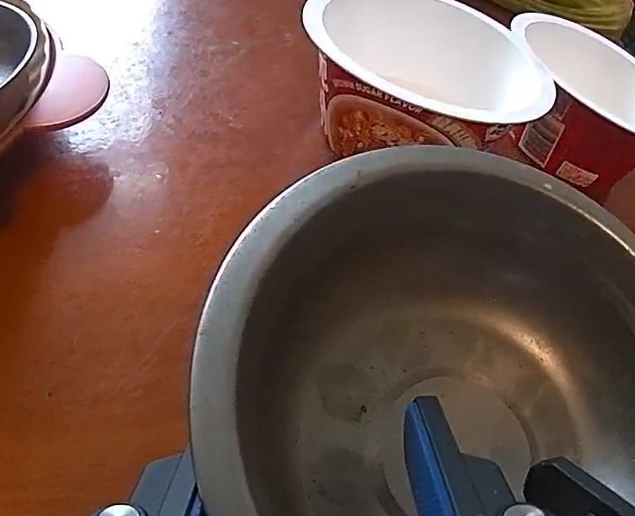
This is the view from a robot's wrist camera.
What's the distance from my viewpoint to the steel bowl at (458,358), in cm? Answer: The steel bowl at (458,358) sits about 16 cm away.
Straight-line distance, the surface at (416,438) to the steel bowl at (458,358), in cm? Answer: 6 cm
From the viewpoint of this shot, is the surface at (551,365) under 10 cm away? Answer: No.
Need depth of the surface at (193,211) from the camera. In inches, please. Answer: I'd say 8 in.
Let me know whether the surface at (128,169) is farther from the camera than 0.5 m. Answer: No.
